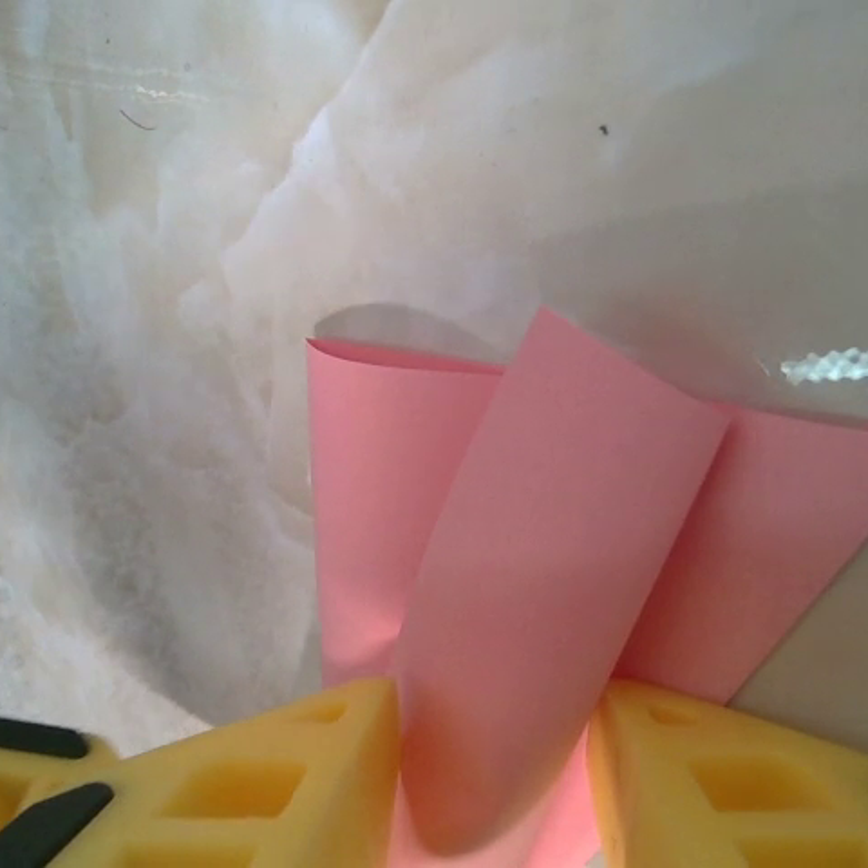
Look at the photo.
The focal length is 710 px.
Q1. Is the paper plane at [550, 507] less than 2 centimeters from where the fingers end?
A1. No.

